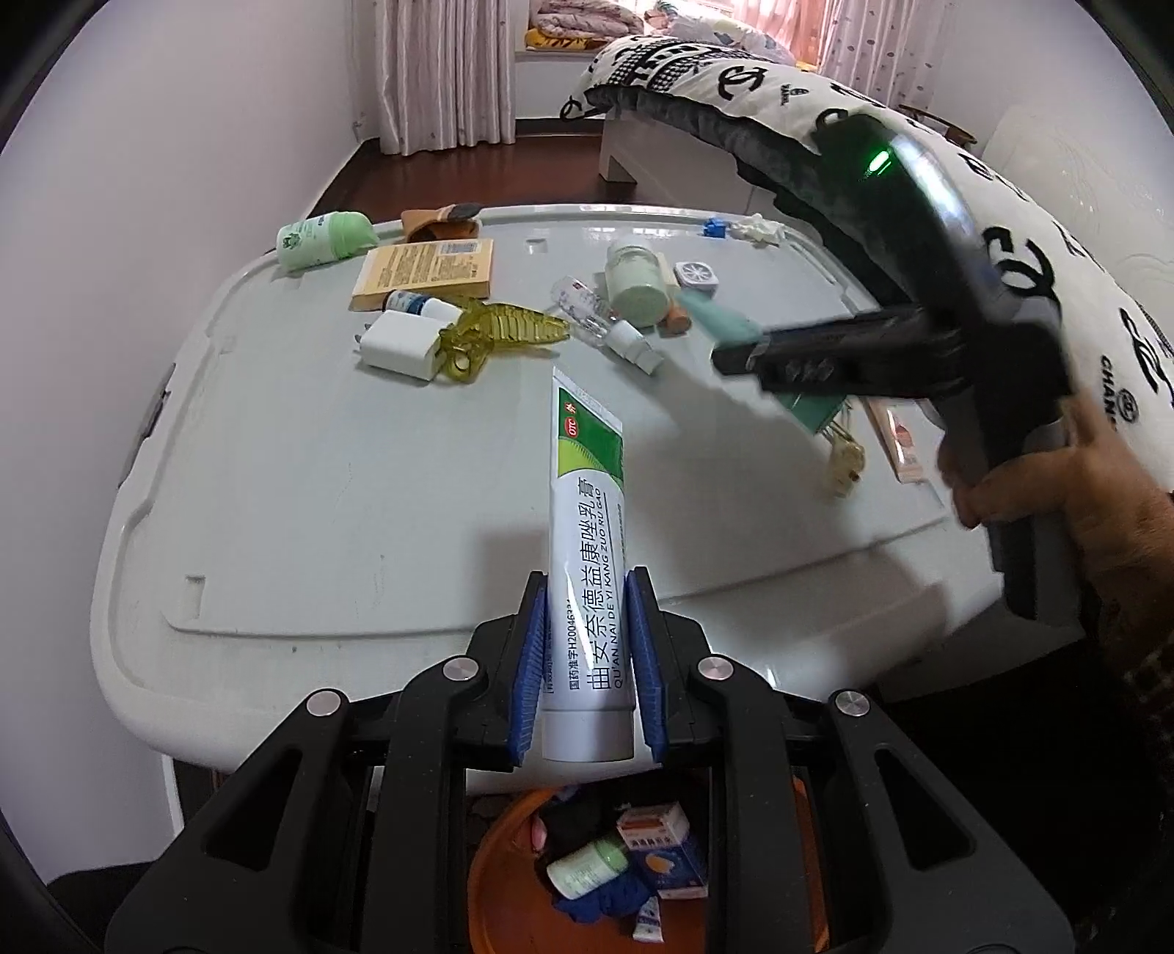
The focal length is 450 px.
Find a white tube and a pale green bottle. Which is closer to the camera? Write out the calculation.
White tube: at (588, 700), depth ~ 9.5 cm
Pale green bottle: at (332, 236), depth ~ 30.0 cm
Compare the depths: 9.5 < 30.0
Closer: white tube
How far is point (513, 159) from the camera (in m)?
1.44
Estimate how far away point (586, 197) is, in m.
1.25
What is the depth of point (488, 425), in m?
0.24
